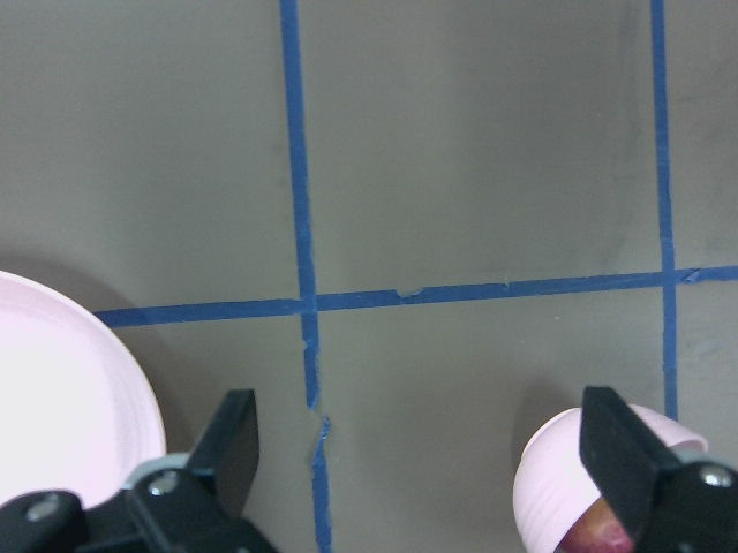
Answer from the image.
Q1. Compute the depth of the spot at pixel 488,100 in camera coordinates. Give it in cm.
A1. about 33.6 centimetres

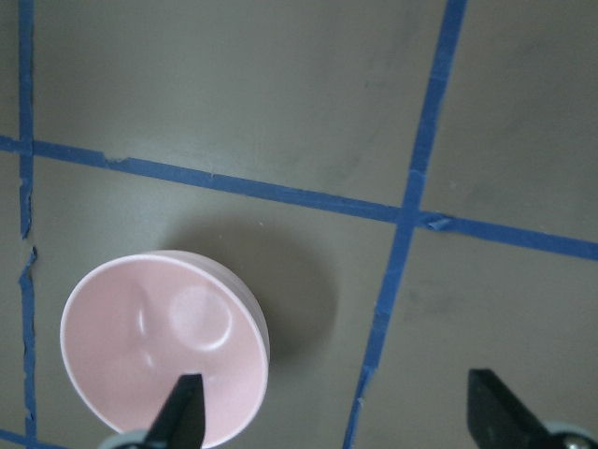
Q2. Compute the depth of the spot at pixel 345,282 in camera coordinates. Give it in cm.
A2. about 26.4 centimetres

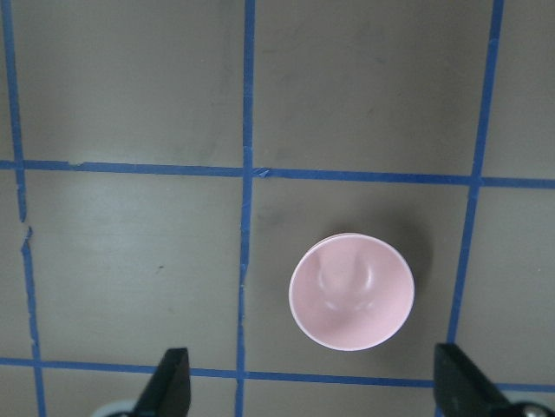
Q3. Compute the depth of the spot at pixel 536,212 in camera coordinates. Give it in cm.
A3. about 41.9 centimetres

